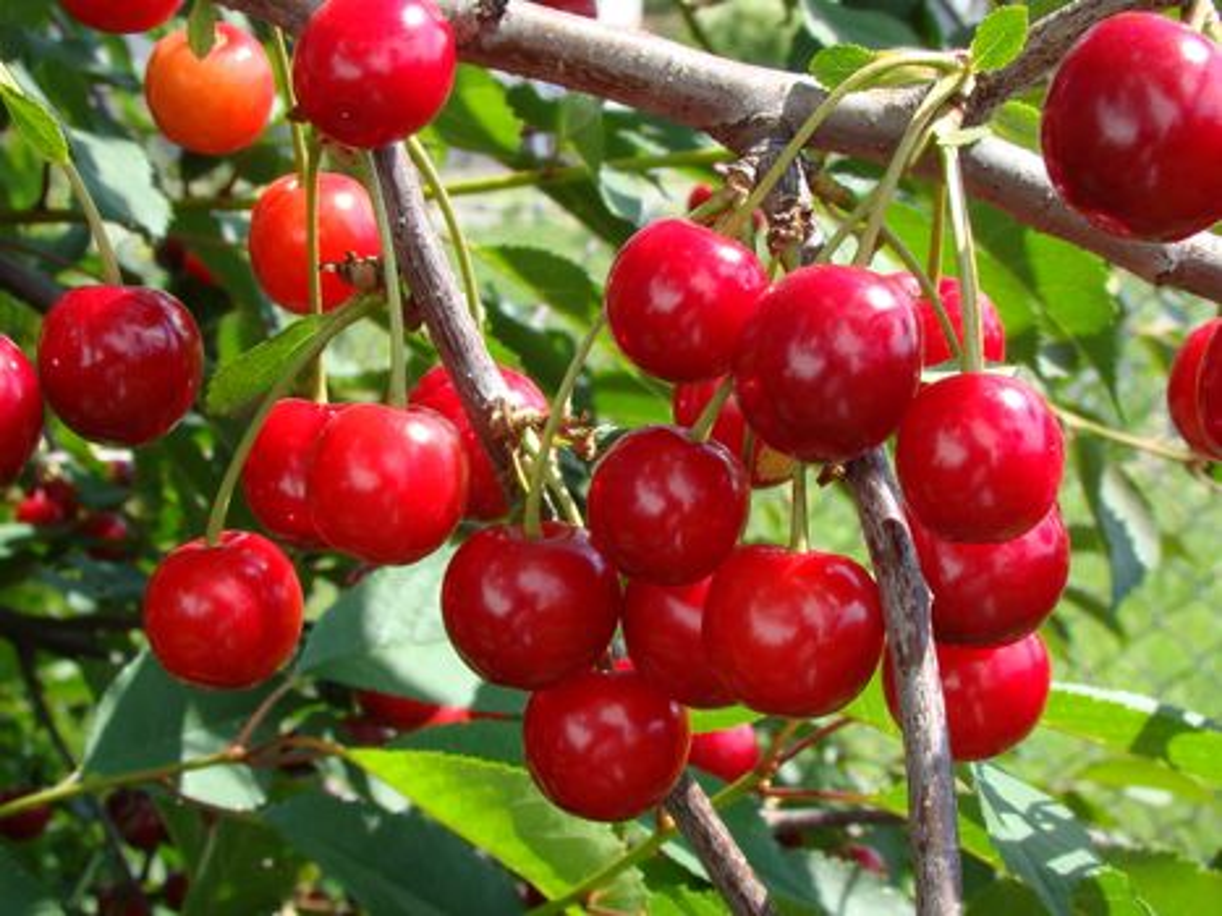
* **the cherry located at (x=830, y=362) - width:** 0.8 inches
* **the cherry located at (x=830, y=362) depth:** 11.4 inches
